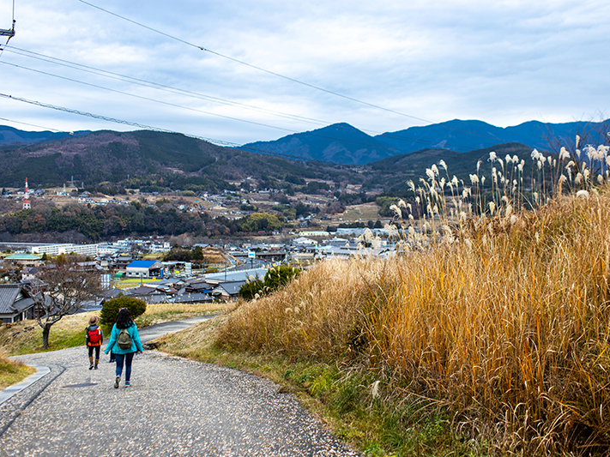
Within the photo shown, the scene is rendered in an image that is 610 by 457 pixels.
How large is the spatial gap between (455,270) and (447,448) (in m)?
1.84

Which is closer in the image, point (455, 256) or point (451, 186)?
point (455, 256)

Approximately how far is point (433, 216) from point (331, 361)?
253cm

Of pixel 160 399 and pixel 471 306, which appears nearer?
pixel 471 306

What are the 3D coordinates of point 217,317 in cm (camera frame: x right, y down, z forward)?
(-302, 309, 1479)

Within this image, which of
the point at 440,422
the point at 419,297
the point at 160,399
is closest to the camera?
the point at 440,422

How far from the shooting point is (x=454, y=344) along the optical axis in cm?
392

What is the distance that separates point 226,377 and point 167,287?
47735mm

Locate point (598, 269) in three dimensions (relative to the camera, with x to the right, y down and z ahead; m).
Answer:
(2.50, 0.35, 3.57)

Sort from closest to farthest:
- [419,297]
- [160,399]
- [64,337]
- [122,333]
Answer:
1. [419,297]
2. [160,399]
3. [122,333]
4. [64,337]

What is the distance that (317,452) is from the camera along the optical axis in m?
3.96

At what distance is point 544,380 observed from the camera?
10.9ft

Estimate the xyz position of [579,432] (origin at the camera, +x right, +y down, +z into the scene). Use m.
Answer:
(1.96, 1.46, 3.00)

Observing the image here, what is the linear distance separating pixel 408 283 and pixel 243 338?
5.35 m

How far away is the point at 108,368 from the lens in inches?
409

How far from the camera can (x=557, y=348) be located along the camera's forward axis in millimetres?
3354

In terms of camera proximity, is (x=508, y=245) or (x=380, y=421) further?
(x=508, y=245)

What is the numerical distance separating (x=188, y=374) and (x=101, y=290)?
26.6 metres

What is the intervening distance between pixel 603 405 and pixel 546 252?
2183mm

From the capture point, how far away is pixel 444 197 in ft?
21.6

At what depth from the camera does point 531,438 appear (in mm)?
3084

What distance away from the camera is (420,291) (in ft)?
15.5

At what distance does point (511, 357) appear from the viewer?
3439 mm
